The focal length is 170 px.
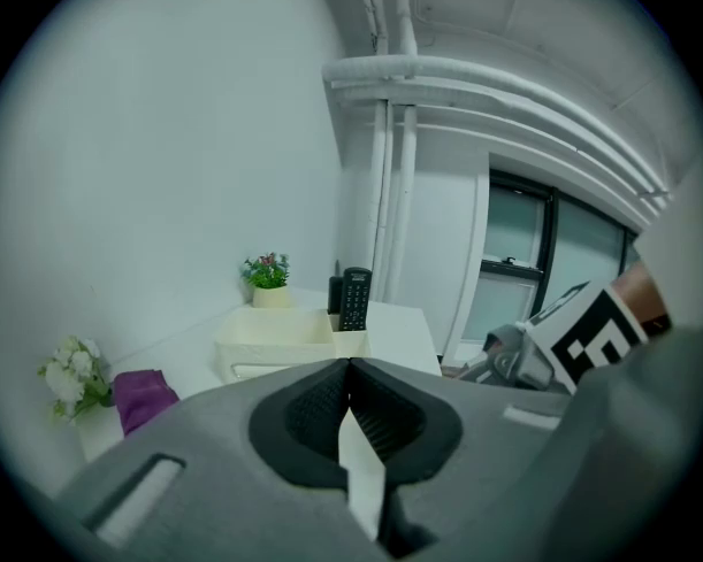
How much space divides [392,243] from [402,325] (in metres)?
0.699

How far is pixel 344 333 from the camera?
12.03 inches

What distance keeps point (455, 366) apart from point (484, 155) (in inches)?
70.01

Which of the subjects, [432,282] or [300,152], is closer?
[300,152]

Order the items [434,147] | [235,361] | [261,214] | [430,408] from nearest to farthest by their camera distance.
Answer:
[430,408] → [235,361] → [261,214] → [434,147]

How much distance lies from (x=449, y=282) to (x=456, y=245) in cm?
28.6

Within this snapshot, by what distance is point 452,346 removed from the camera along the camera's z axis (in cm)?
134.4

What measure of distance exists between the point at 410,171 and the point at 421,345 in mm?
1018

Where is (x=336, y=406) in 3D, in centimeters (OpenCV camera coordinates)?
(-0.8, 7.3, 8.9)

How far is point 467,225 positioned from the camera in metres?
1.113

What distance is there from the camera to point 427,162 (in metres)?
1.060

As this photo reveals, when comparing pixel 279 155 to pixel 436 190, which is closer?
pixel 279 155

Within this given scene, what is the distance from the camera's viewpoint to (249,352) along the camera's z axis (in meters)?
0.208

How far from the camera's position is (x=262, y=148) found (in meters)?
0.473

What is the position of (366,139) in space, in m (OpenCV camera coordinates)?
(0.119, -1.089, 1.106)

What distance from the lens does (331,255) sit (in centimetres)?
131.8

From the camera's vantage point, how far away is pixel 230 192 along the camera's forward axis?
1.348 ft

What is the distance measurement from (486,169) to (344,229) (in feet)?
3.940

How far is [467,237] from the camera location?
1.132 metres

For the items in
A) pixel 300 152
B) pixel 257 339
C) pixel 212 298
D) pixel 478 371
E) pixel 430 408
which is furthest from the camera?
pixel 300 152

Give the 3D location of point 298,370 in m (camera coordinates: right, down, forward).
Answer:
(-0.028, 0.048, 0.085)

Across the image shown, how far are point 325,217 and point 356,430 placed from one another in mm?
1091

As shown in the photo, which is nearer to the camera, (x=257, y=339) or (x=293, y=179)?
(x=257, y=339)
